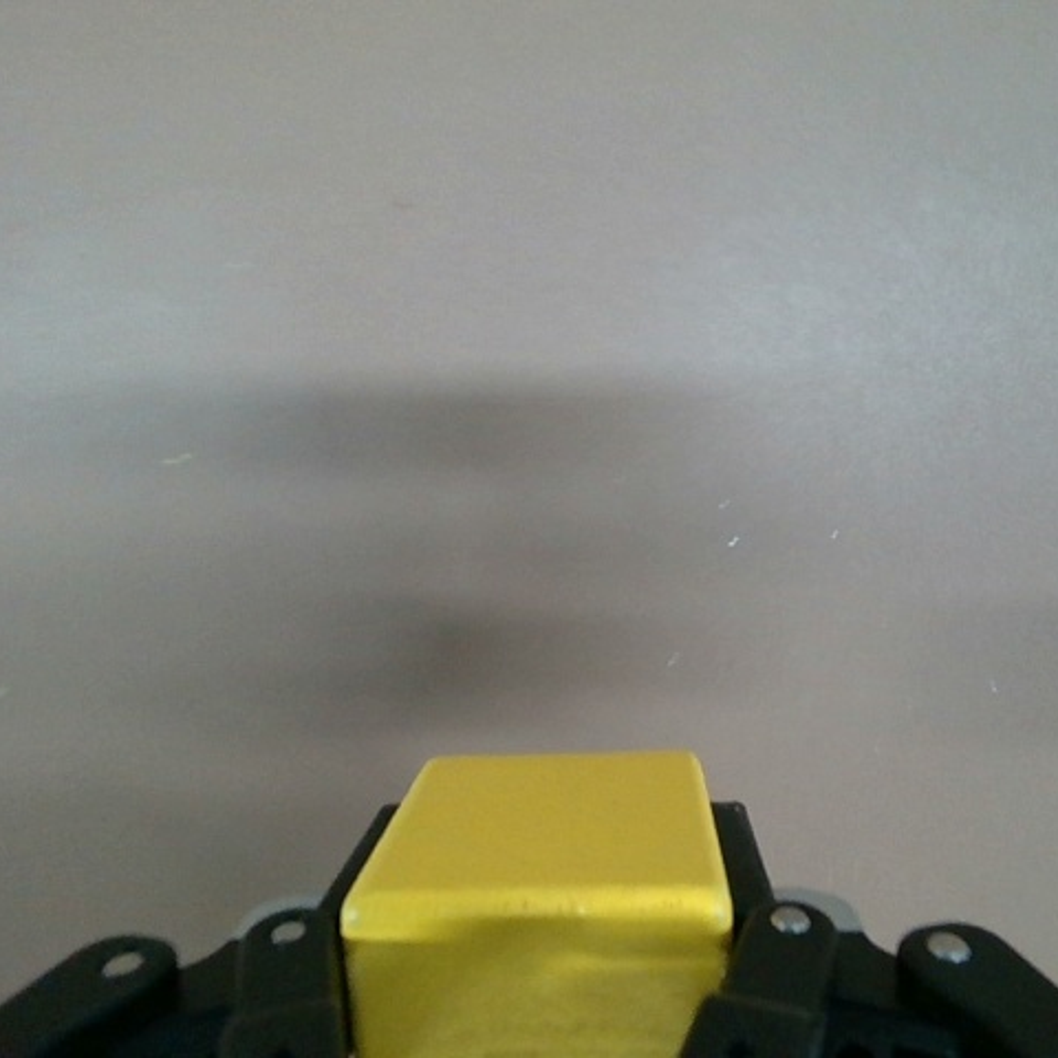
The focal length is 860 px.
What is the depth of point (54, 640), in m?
0.330
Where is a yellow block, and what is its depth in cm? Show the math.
Pixel: (536, 909)
Endpoints: (344, 904), (730, 904)
Size in the image = 730 − 344 = 386 px
Real size ≈ 5.0 cm
Distance from the camera = focal length × real size / size in the image = 860 × 5.0 / 386 = 11.1 cm
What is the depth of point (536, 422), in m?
0.305
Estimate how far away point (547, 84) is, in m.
0.284
